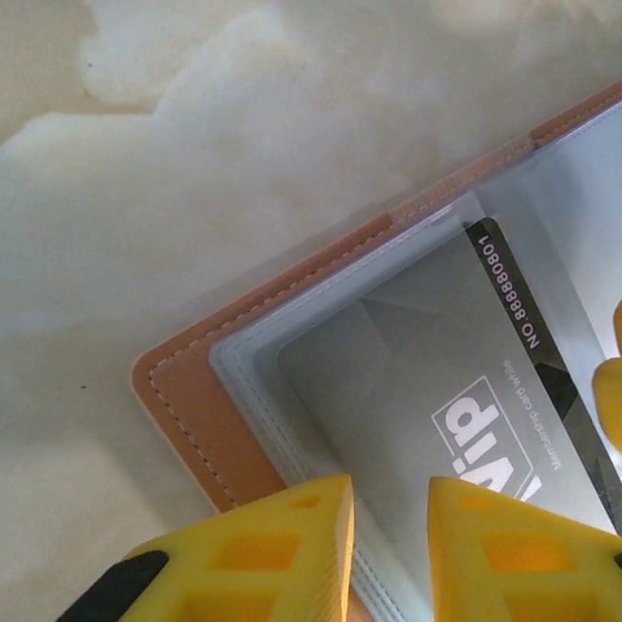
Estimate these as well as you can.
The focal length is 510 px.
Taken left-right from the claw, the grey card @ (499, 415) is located 2.3 cm to the right.
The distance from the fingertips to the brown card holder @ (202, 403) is 3.9 cm.
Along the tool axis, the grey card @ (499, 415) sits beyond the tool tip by 1.9 cm.
